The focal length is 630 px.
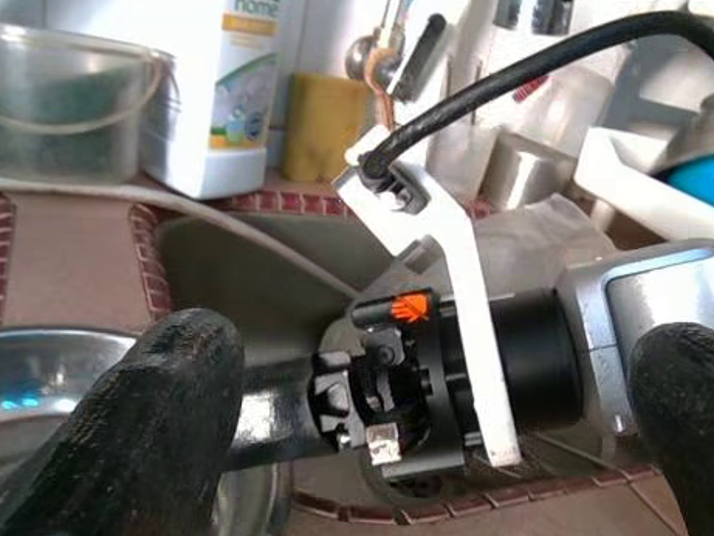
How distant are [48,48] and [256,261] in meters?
0.202

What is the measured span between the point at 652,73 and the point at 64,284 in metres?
0.588

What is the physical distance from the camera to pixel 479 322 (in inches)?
7.56

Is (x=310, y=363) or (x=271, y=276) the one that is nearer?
(x=310, y=363)

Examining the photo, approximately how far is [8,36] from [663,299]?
37.8cm

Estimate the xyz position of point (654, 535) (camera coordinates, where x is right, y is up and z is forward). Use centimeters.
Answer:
(12.3, -11.1, 24.6)

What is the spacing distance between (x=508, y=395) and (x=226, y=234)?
0.332 metres

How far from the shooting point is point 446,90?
21.74 inches

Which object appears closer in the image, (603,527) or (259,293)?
(603,527)

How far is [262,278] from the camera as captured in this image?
518mm

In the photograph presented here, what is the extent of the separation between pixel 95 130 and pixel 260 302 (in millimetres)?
188

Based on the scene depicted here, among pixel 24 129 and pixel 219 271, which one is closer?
pixel 24 129

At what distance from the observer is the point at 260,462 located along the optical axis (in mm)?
188

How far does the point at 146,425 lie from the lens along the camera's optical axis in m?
0.070

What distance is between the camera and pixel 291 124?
1.809ft

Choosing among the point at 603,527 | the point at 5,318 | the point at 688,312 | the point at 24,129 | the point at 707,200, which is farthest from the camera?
the point at 707,200

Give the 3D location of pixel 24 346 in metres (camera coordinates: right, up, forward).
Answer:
(-0.118, -0.028, 0.227)

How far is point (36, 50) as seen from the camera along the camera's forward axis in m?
0.381

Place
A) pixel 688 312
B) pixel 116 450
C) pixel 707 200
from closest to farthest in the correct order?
pixel 116 450 < pixel 688 312 < pixel 707 200

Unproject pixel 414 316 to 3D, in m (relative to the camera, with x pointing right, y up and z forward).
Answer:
(0.019, -0.016, 0.203)

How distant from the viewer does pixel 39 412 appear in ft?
0.718

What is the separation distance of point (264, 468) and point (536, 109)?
514 millimetres

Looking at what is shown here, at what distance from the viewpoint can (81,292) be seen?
325mm
